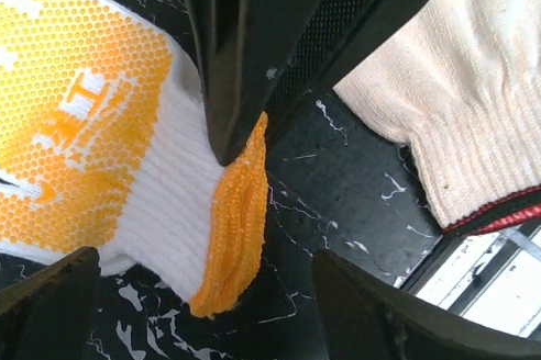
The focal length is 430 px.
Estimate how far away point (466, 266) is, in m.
0.178
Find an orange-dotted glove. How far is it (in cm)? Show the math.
Location: (53, 91)
Edge pixels: (2, 252), (146, 22)
Size in the image = sqrt((146 - 2)^2 + (252 - 22)^2) = 271 px
Real size: about 12.8 cm
Depth = focal length * real size / size in the image = 430 * 12.8 / 271 = 20.3 cm
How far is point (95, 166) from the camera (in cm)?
19.6
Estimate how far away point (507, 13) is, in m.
0.171
